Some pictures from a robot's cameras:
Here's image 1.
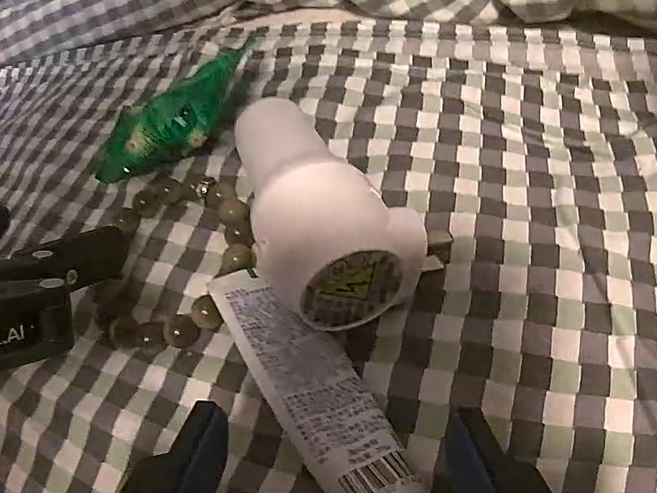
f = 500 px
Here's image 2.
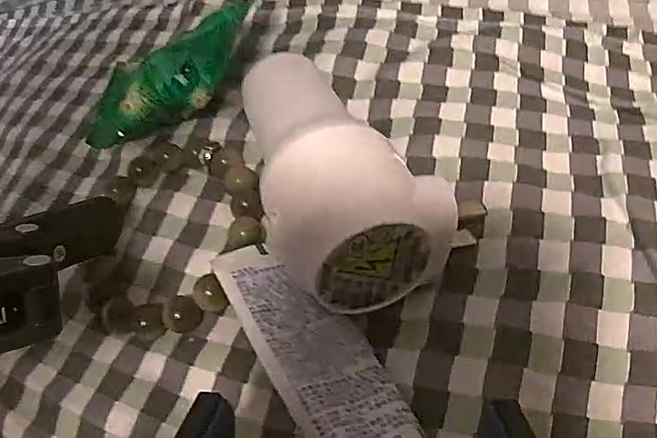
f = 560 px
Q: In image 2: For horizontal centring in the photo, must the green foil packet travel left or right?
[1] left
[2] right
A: [2]
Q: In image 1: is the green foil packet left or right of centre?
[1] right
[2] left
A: [2]
